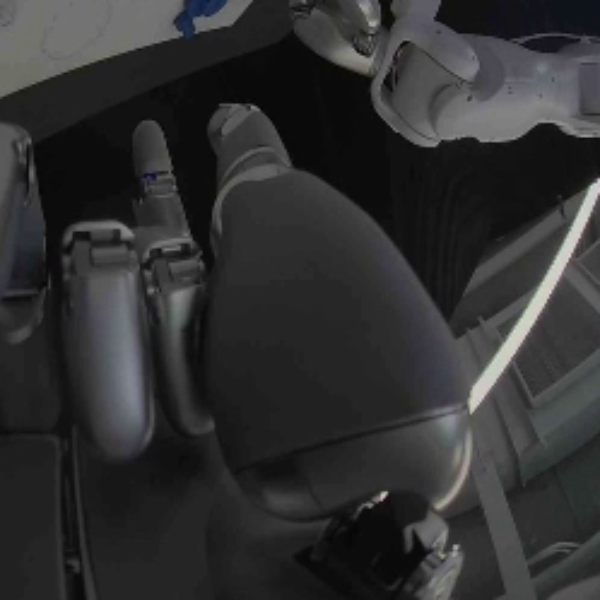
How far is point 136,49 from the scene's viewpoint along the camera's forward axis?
262mm

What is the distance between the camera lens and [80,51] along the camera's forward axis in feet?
0.635

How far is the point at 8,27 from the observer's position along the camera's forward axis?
0.112m

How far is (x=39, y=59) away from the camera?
0.159m

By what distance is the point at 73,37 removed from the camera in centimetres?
17.1

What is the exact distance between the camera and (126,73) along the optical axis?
11.93 inches

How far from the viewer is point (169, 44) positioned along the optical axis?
0.321 m

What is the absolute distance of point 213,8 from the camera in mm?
266
